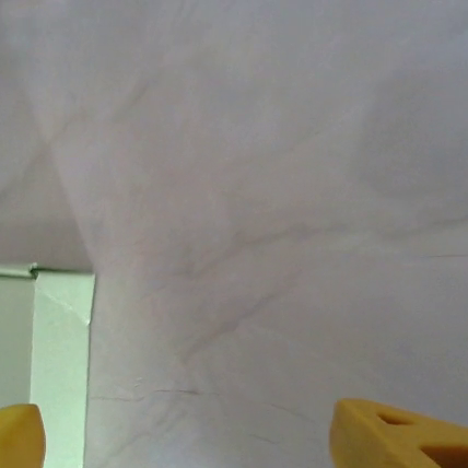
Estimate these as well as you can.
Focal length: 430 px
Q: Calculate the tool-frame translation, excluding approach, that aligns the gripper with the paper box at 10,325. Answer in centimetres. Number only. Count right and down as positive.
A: -9.7, 6.5
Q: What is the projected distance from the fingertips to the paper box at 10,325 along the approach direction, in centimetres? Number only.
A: 13.3
